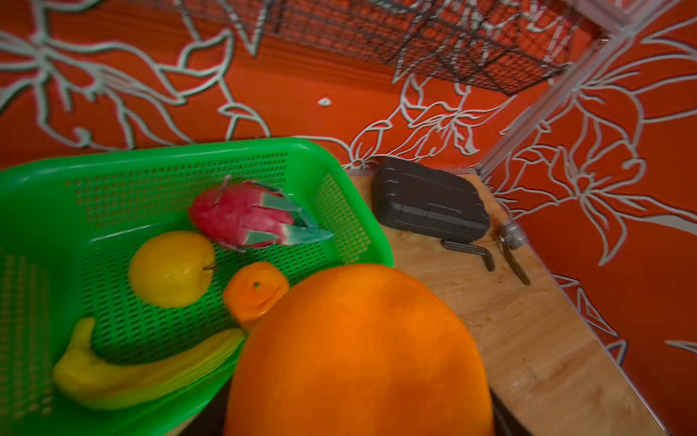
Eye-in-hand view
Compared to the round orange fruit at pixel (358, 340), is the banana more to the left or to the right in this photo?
left

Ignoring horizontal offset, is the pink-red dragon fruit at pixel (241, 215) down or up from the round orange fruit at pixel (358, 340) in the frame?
up

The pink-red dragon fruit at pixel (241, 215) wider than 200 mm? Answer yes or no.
no

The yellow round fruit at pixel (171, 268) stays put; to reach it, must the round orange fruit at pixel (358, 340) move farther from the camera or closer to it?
farther

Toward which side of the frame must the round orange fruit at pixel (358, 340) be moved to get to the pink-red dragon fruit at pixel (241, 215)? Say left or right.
left

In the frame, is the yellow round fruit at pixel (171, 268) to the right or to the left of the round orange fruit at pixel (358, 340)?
left

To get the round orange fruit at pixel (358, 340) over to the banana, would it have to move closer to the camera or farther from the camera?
farther

